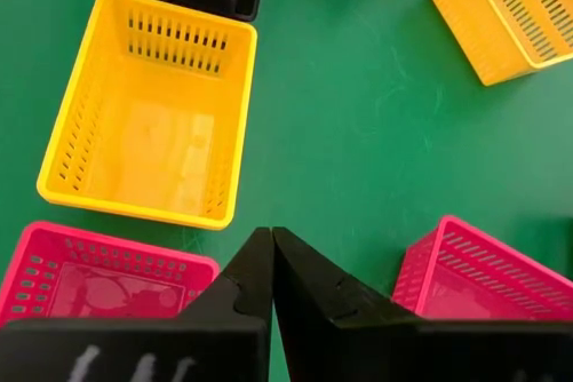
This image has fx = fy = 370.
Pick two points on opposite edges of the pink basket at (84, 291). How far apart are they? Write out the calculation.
Actual span ≈ 10.2 cm
Opposite edges: (3, 283), (200, 256)
Apparent span = √((200 - 3)² + (283 - 256)²) = 199 px
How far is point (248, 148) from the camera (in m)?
0.31
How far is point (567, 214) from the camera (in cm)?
34.9
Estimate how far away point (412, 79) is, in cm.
36.8
